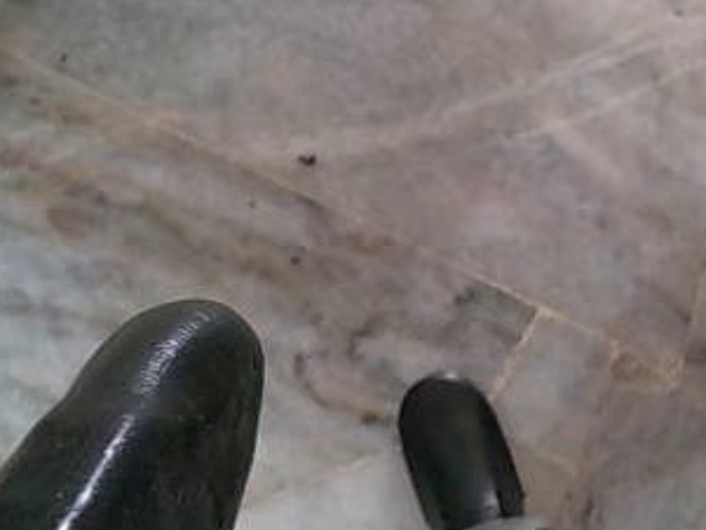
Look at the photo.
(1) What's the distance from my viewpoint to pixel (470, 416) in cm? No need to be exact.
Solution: 63 centimeters
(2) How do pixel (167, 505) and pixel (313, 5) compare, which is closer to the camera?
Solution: Pixel (167, 505)
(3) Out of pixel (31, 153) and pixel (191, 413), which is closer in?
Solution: Pixel (191, 413)
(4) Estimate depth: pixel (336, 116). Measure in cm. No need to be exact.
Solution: 67 centimeters
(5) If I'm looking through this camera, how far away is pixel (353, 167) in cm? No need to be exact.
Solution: 66 centimeters
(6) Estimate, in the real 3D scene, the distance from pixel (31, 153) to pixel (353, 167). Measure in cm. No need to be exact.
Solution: 21 centimeters
